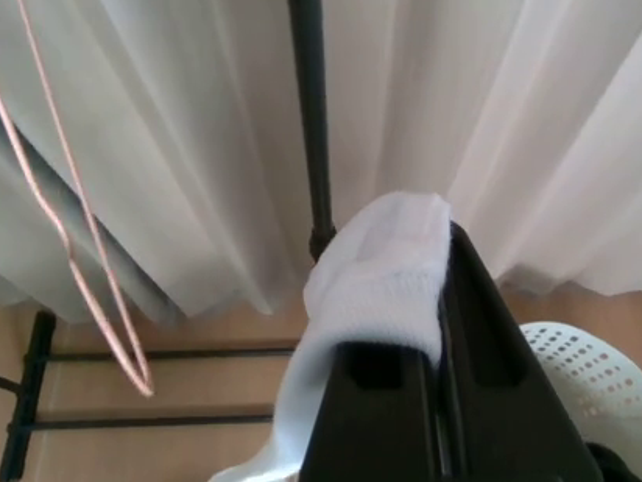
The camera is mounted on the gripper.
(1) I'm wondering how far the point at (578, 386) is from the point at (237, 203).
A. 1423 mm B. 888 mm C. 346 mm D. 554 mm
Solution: B
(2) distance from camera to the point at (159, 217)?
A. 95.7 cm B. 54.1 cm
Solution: A
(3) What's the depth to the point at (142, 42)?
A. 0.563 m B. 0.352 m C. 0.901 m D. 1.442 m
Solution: A
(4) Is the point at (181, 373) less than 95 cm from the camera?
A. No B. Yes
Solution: A
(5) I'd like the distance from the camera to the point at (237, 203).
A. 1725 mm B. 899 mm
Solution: B
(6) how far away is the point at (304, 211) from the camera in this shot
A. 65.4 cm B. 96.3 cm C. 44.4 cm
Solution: B
